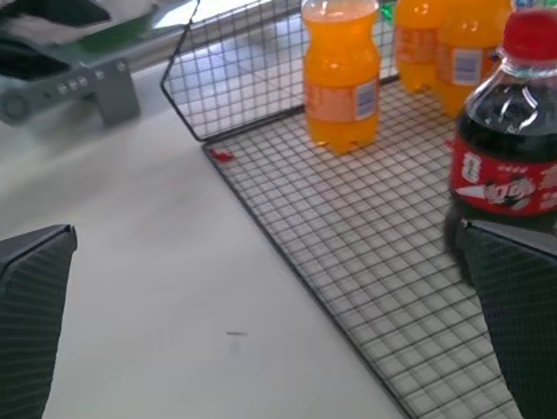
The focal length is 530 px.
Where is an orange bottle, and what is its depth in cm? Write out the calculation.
Location: (340, 10)
Edges: (307, 50), (375, 49)
Size in pixels = √((375 - 307)² + (50 - 49)²) = 68 px
Real size ≈ 5.2 cm
Depth = focal length · real size / size in pixels = 530 · 5.2 / 68 = 40.5 cm
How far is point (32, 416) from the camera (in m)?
0.076
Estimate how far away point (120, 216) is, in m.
0.429
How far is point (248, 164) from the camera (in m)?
0.464
